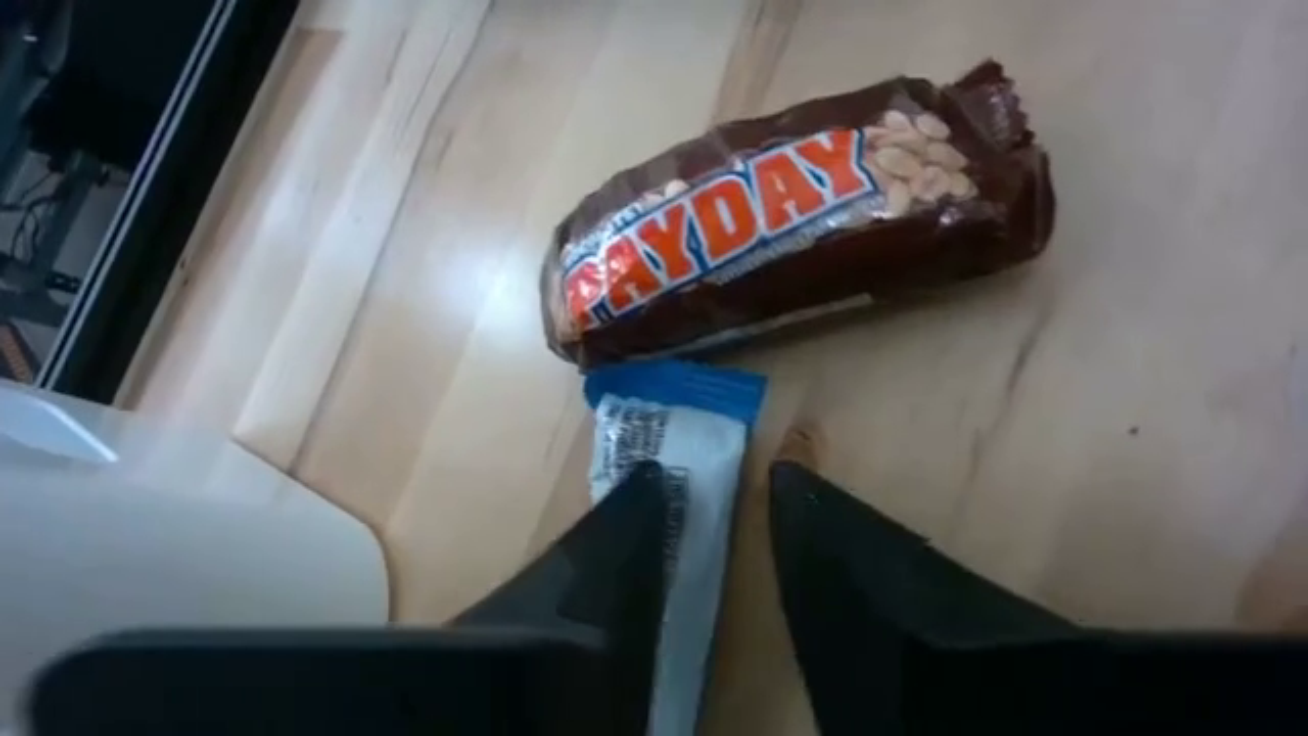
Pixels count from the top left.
Edge to edge, the brown bar spans 1.3 inches.
Measured along its longest side, the brown bar is about 3.4 inches.
Seen from the camera, the brown bar lies at a depth of 3.9 inches.
